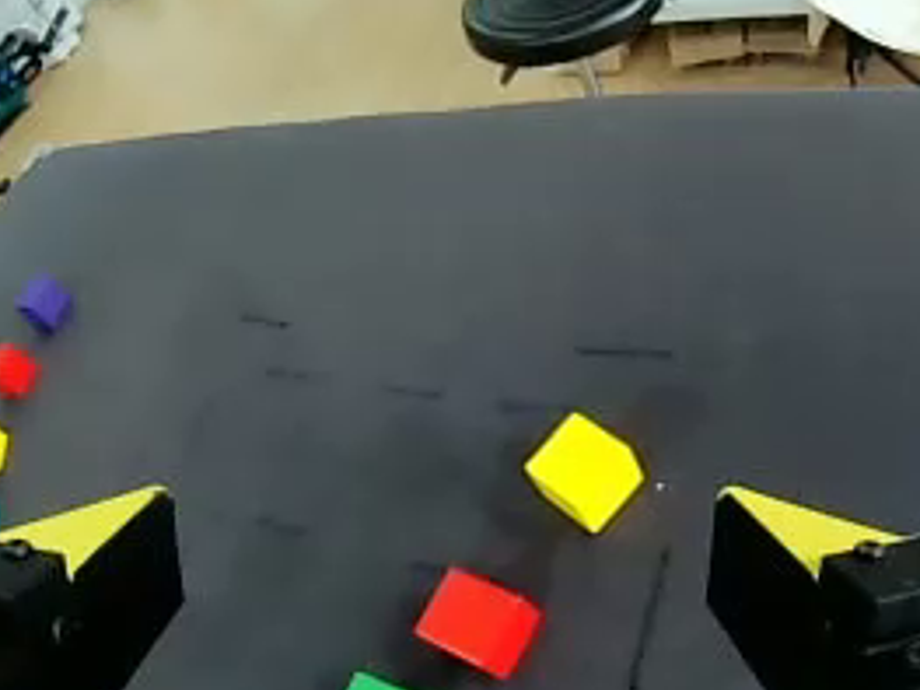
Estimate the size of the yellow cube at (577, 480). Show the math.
Physical size ≈ 3.5 cm
Edges: (555, 506), (617, 435)
Size in the image = √((617 − 555)² + (506 − 435)²) = 94 px
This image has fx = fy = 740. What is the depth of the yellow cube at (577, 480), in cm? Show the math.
Distance = focal length × physical size / size in the image = 740 × 3.5 / 94 = 27.6 cm
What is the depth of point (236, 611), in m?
0.30
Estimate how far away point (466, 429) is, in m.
0.33
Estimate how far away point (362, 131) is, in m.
0.53
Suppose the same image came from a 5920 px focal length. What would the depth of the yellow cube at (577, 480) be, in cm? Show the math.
Distance = focal length × physical size / size in the image = 5920 × 3.5 / 94 = 220.4 cm
